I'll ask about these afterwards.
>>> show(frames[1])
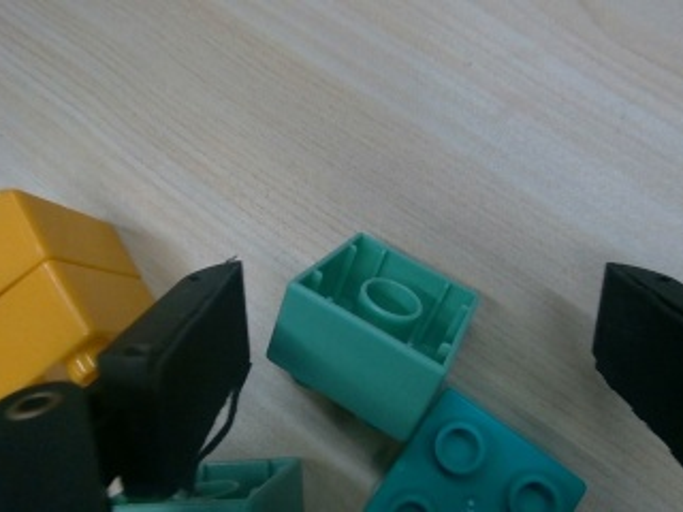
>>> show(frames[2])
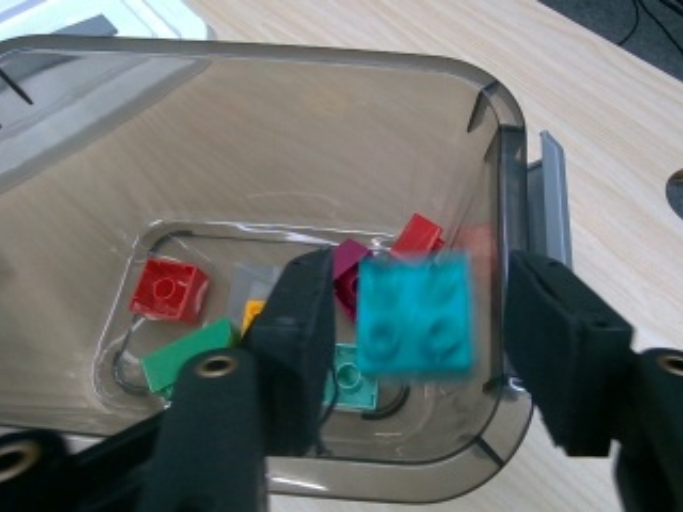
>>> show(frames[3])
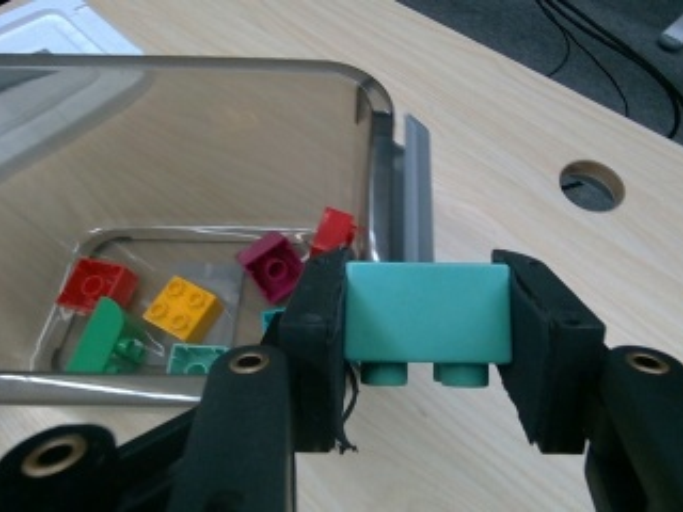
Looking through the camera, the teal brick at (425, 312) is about 9 cm away.
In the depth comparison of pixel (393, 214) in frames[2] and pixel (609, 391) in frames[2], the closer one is pixel (609, 391) in frames[2].
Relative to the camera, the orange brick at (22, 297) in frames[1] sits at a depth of 10 cm.
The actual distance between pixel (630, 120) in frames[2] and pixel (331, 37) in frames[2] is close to 24 cm.
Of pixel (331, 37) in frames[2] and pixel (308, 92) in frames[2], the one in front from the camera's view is pixel (308, 92) in frames[2].
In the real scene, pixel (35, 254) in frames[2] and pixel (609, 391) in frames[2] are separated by 29 cm, point to point.
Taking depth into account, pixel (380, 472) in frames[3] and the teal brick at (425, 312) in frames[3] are 20 cm apart.
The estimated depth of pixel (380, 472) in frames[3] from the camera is 26 cm.
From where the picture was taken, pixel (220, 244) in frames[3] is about 33 cm away.
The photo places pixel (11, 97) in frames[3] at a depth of 25 cm.
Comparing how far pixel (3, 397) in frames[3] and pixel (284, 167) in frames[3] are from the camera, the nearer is pixel (3, 397) in frames[3].
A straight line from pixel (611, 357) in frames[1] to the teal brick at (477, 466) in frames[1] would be 3 cm long.
